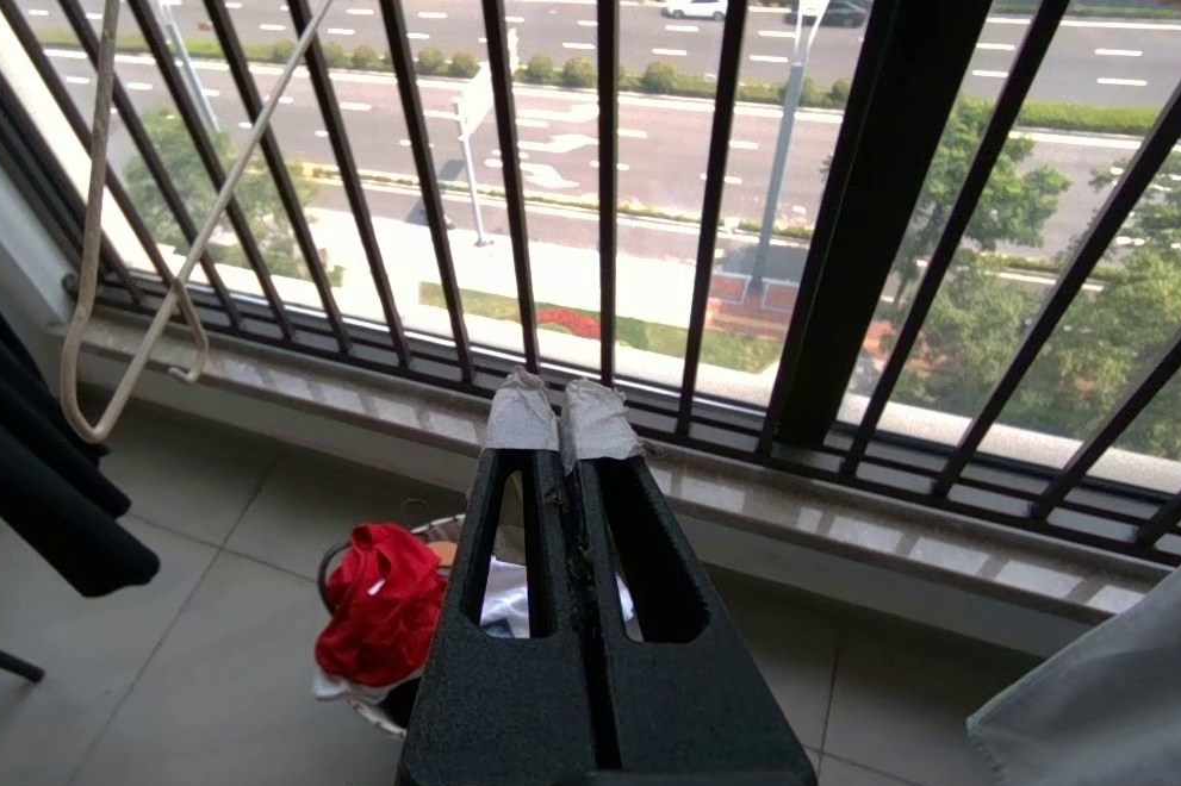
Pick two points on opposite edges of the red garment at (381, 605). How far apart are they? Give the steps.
Physical size ≈ 22.2 cm
Opposite edges: (362, 684), (400, 527)
Size in pixels = √((400 - 362)² + (684 - 527)²) = 162 px
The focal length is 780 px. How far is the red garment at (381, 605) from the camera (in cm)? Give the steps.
Distance from the camera = focal length · physical size / size in pixels = 780 · 22.2 / 162 = 106.9 cm
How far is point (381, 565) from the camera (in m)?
1.080
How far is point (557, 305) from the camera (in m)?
1.190
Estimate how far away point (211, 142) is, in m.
1.176
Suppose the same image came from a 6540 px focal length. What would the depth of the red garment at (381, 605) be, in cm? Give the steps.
Distance from the camera = focal length · physical size / size in pixels = 6540 · 22.2 / 162 = 896.2 cm
